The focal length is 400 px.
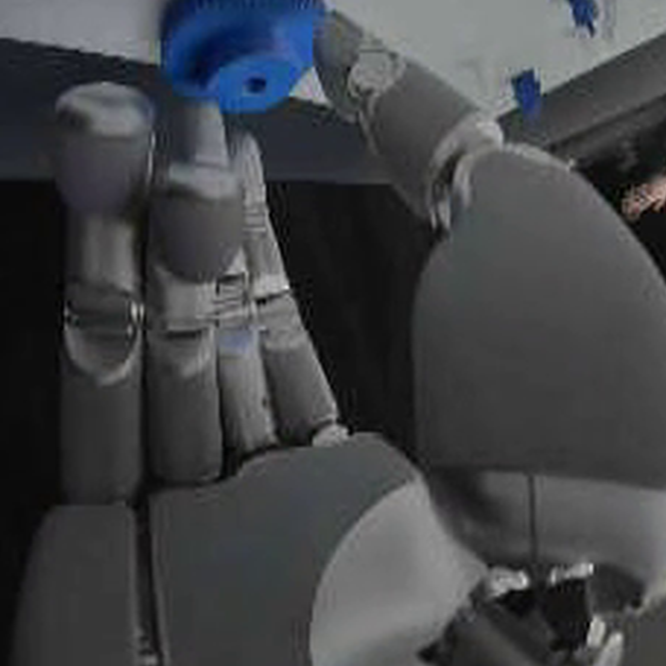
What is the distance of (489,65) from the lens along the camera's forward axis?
208 mm

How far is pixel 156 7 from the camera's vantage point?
9.7 centimetres

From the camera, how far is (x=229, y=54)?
0.103 metres

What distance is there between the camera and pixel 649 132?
126.9 centimetres

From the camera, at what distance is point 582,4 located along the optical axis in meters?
0.136

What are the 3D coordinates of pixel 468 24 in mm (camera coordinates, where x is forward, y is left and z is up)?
(155, -66, 116)

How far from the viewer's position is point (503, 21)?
0.523 ft

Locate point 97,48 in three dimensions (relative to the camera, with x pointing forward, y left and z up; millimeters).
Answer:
(104, 82, 72)

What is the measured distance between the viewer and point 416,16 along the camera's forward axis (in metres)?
0.140

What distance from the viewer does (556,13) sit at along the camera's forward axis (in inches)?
6.20

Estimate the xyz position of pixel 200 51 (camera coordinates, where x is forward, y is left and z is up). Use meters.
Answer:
(0.105, 0.043, 0.069)

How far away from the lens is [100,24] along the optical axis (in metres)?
0.095
